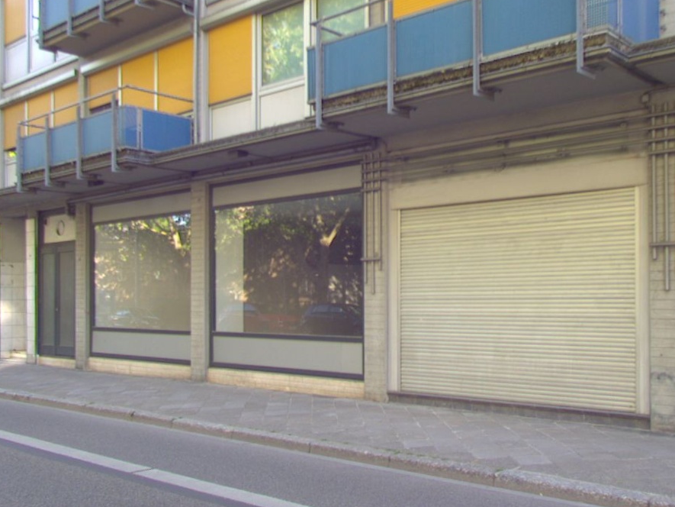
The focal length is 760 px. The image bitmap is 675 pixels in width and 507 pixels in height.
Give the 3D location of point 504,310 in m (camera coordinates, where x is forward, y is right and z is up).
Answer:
(9.27, 2.05, -0.68)

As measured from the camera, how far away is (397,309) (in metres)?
10.4

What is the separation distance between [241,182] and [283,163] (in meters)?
1.27

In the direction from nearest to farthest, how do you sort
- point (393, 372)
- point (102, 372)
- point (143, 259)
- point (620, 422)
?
point (620, 422), point (393, 372), point (102, 372), point (143, 259)

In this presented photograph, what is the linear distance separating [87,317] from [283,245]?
229 inches

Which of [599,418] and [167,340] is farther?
[167,340]

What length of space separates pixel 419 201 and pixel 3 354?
1284cm

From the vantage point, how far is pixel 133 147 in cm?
1248

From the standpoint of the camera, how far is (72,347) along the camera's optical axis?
16.3 meters

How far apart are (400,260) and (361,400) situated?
1.99m

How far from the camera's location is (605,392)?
835 cm

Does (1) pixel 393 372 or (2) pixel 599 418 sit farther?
(1) pixel 393 372

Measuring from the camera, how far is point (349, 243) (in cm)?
2198

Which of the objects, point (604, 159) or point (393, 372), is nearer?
point (604, 159)

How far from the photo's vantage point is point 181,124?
43.2ft

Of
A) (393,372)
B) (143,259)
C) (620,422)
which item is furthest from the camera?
(143,259)

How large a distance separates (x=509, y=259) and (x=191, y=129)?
258 inches

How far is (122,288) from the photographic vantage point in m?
16.4

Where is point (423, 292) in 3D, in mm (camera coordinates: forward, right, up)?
(10091, 1155, -508)

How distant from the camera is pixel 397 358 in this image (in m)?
10.3

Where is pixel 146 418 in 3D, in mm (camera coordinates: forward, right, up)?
(10139, -2558, -2150)

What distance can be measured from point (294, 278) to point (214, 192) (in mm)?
7310

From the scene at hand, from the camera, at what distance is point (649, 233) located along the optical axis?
26.5 feet
